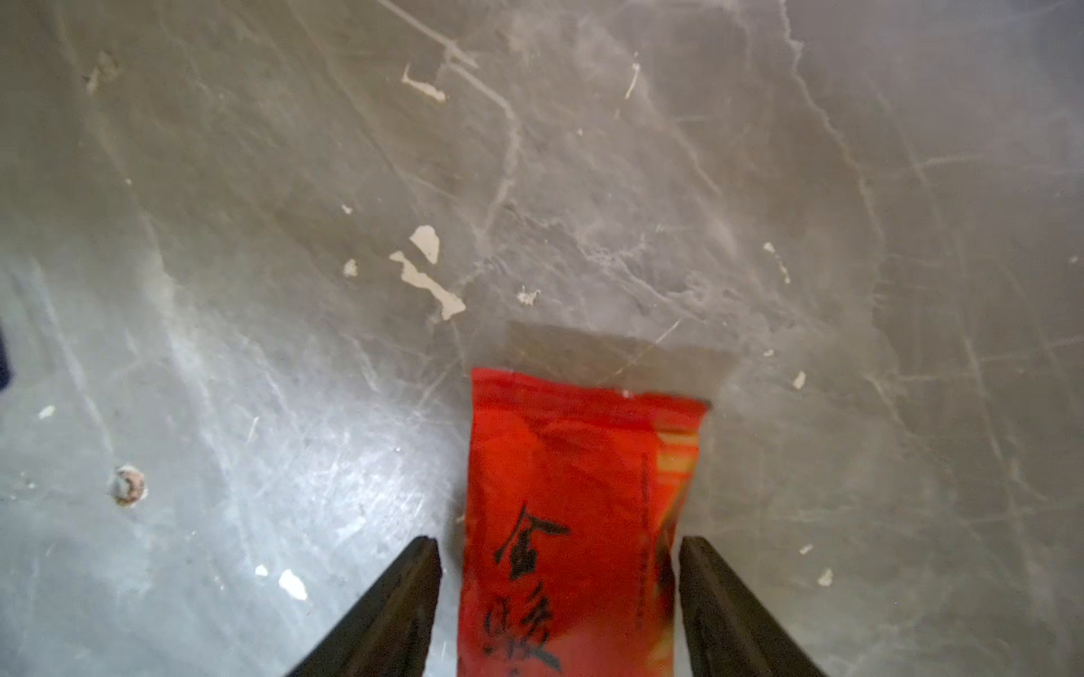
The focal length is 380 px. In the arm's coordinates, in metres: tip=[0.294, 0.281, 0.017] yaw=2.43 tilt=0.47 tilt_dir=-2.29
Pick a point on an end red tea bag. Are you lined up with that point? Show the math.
End red tea bag: at (581, 457)
Where the gripper would land: (555, 557)
Offset right in the picture ≈ 0.006 m
Offset up in the picture ≈ 0.025 m
Picture right, in the arm's axes = (cos(yaw), sin(yaw)) = (cos(2.43), sin(2.43)) = (-0.757, 0.653)
Picture up, in the arm's axes = (-sin(yaw), cos(yaw)) = (-0.653, -0.757)
Move = offset right × picture right + offset up × picture up = 0.006 × (-0.757, 0.653) + 0.025 × (-0.653, -0.757) = (-0.021, -0.015) m
Target = tip + move = (0.294, 0.281) + (-0.021, -0.015) = (0.273, 0.266) m
Distance to move = √((-0.021)² + (-0.015)²) = 0.026 m
Lined up (within 0.02 m)? 0.026 ≥ 0.02, so no
